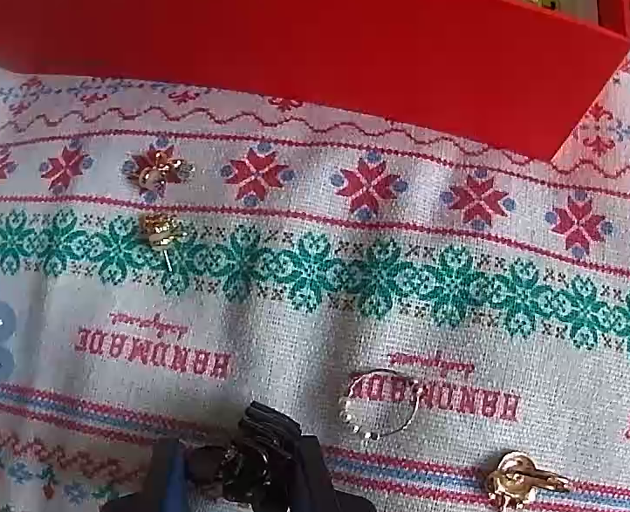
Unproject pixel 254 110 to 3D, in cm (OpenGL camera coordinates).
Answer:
(-1.6, 4.1, -14.7)

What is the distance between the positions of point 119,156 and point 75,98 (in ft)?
0.106

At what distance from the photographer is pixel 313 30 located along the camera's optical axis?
11.3 cm

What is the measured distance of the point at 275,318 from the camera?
0.420 ft

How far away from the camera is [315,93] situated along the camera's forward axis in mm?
141

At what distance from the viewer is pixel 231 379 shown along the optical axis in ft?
0.410

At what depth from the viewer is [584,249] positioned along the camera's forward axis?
5.06 inches

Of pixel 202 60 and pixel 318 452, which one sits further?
pixel 202 60

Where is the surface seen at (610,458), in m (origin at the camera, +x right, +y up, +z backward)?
(0.074, -0.046, -0.111)

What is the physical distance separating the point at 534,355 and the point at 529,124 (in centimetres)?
5.6

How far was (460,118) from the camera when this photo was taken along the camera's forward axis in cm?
13.2

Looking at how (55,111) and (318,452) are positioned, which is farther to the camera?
(55,111)

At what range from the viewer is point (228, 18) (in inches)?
4.56

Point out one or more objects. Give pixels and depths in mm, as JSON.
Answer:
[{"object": "red box", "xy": [281, 36], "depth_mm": 119}, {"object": "black hair clip", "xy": [250, 472], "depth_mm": 111}]

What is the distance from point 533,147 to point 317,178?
59 mm

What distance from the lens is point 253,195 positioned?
137 mm

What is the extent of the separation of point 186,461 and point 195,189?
70 mm

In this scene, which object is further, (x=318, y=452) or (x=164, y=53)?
(x=164, y=53)
